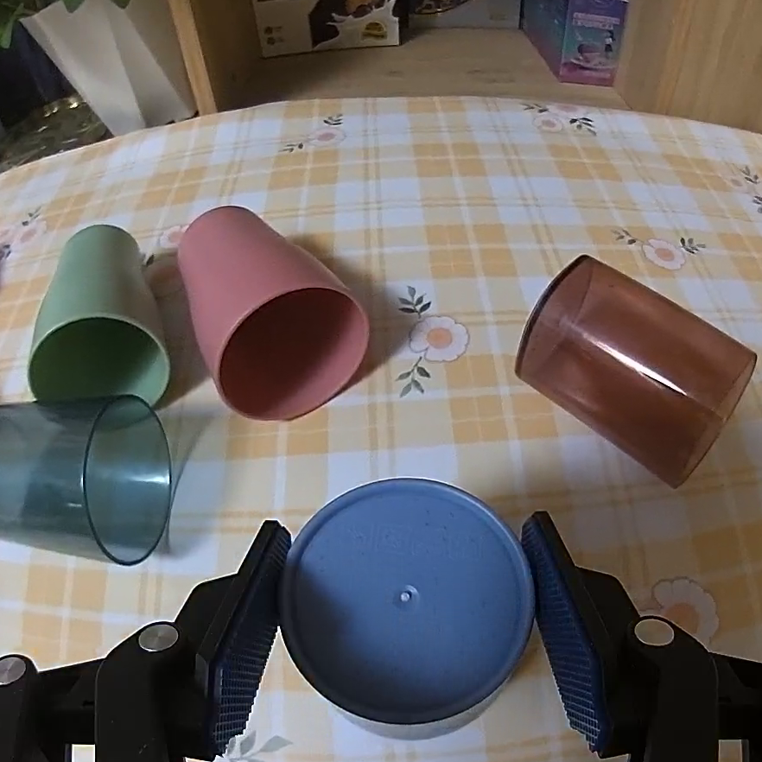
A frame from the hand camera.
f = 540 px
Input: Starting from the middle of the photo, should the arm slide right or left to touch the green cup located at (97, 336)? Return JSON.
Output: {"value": "left"}
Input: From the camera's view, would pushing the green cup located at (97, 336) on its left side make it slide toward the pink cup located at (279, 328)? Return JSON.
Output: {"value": "yes"}
